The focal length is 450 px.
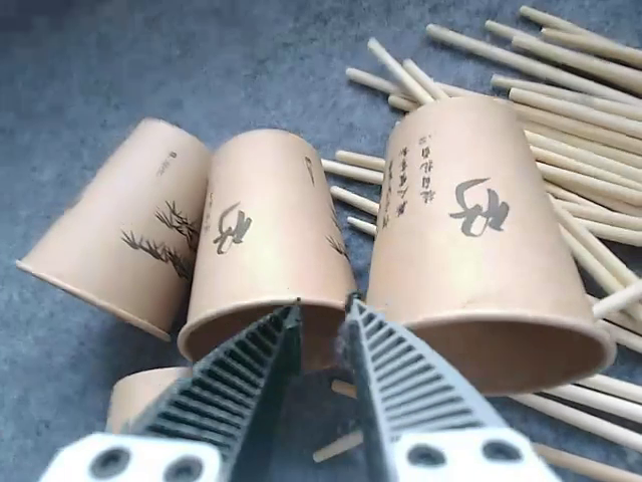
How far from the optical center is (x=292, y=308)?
134 mm

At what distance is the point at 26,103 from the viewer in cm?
35.1

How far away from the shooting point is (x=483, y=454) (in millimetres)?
74

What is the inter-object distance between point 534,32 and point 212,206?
18.0 cm

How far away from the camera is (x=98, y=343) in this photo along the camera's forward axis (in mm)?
251

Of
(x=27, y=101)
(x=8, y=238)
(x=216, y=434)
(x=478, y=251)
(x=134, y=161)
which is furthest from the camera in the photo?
(x=27, y=101)

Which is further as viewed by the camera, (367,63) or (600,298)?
(367,63)

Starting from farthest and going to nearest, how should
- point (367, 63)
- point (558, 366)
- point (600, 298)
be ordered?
point (367, 63) → point (600, 298) → point (558, 366)

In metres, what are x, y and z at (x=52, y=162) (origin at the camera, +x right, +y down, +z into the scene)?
(-0.187, -0.054, 0.317)

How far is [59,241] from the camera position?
0.19 meters

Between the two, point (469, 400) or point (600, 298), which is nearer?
point (469, 400)

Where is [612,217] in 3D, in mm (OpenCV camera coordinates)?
(116, -9, 182)

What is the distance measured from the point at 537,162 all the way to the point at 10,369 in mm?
305

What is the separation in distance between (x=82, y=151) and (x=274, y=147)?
0.19m

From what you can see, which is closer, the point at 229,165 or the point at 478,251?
the point at 478,251

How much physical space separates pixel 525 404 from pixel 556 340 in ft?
0.12

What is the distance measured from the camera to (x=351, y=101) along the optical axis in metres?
0.25

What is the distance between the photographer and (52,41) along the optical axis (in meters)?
0.37

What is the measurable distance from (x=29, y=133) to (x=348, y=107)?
0.25 m

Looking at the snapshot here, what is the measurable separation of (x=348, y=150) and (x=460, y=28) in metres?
0.09

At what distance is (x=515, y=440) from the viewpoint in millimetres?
76

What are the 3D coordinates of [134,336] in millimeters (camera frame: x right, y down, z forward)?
(-100, 52, 245)

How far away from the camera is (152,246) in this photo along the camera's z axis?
192 mm
